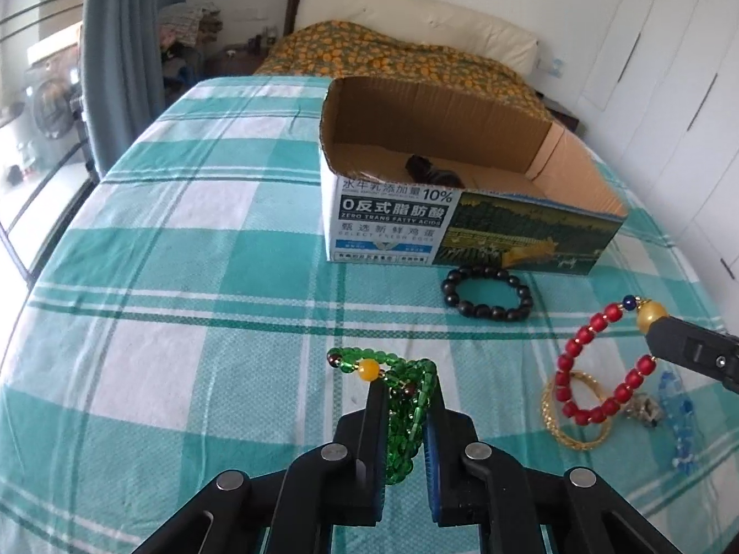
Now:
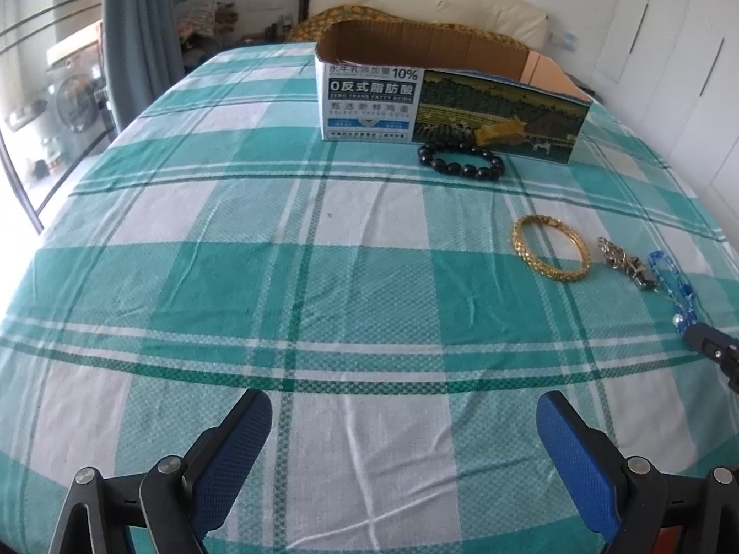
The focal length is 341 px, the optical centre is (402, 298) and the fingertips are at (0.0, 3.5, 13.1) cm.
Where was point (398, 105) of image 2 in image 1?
[423, 228]
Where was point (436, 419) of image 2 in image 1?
out of view
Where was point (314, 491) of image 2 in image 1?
out of view
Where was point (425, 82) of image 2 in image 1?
[460, 205]
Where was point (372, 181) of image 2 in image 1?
[394, 338]
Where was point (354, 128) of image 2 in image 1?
[367, 250]
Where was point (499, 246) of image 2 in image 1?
[530, 422]
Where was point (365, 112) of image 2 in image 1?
[382, 235]
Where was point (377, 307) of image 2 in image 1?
[420, 520]
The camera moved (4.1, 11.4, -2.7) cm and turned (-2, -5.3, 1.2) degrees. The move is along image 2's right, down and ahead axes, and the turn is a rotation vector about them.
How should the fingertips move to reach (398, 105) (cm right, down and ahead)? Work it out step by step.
In image 1: (423, 228)
Lens distortion: too large to triangulate
Depth: about 27.3 cm
Right of the camera: about -0.3 cm
Down from the camera: about -17.5 cm
From the fingertips = (right, down, depth) - fingertips = (-0.3, -17.5, 27.3) - (0.0, 3.5, 13.1) = (-0.3, -21.0, 14.2) cm
If I closed now, would that point be between the fingertips? no
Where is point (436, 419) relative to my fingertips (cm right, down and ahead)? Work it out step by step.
In image 1: out of view, so can't triangulate
Depth: about 15.5 cm
Right of the camera: about 1.6 cm
Down from the camera: about 5.8 cm
From the fingertips = (right, down, depth) - fingertips = (1.6, 5.8, 15.5) - (0.0, 3.5, 13.1) = (1.6, 2.3, 2.4) cm
If I closed now, would that point be between the fingertips? no
